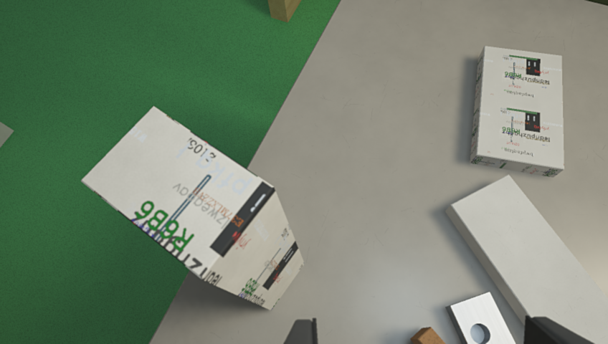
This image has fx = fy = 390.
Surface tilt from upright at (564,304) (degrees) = 90
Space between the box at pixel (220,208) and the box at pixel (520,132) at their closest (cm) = 21
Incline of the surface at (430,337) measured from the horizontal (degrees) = 0
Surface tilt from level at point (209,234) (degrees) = 0
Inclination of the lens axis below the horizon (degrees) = 66
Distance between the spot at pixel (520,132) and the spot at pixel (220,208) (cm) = 34
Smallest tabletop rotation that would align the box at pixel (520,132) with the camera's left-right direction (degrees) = 77
